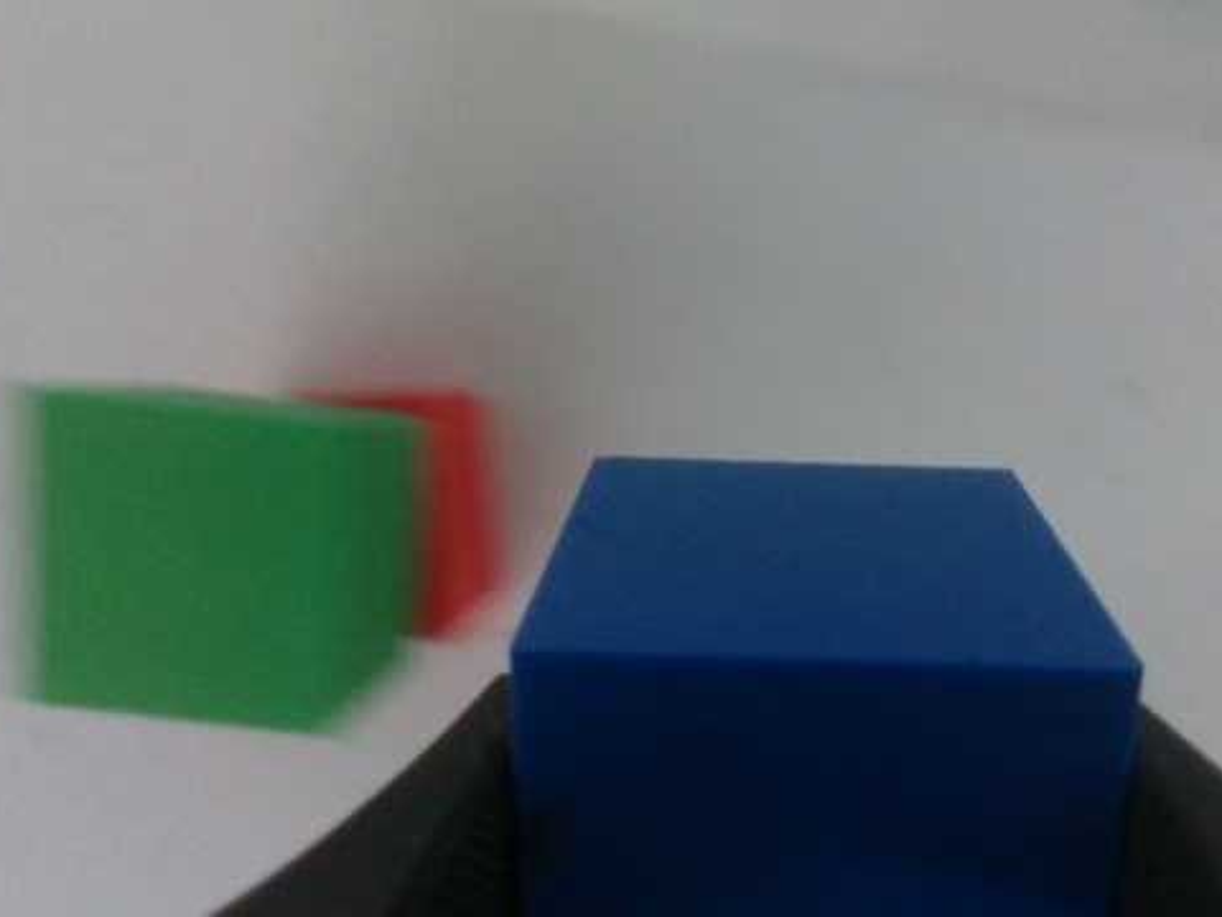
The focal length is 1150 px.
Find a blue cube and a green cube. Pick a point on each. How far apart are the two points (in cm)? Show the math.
Blue cube: pixel (821, 668), depth ≈ 9.5 cm
Green cube: pixel (204, 554), depth ≈ 16.9 cm
Gap in the image plane ≈ 8.5 cm
Depth gap = 16.9 - 9.5 = 7.4 cm
Distance = √(gap in the image plane² + depth gap²) = √(8.5² + 7.4²) = 11.3 cm
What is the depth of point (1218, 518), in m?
0.286
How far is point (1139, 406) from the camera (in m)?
0.287
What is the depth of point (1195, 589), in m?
0.286
